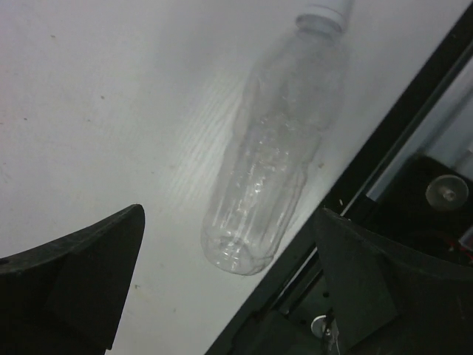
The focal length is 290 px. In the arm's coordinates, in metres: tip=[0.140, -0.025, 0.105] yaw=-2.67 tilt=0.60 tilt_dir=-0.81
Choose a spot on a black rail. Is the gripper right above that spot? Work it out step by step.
Black rail: pixel (384, 140)
Spot straight below the gripper: (255, 161)
Gap right in the picture ≈ 0.103 m
Gap up in the picture ≈ 0.023 m
Picture right, in the arm's axes = (cos(yaw), sin(yaw)) = (cos(-2.67), sin(-2.67)) = (-0.891, -0.454)
Picture up, in the arm's axes = (-sin(yaw), cos(yaw)) = (0.454, -0.891)
Move = gap right × picture right + gap up × picture up = 0.103 × (-0.891, -0.454) + 0.023 × (0.454, -0.891) = (-0.081, -0.067) m
Target = tip + move = (0.140, -0.025) + (-0.081, -0.067) = (0.059, -0.092) m
Length of the move = √((-0.081)² + (-0.067)²) = 0.105 m
Lined up (within 0.02 m)? 0.105 ≥ 0.02, so no
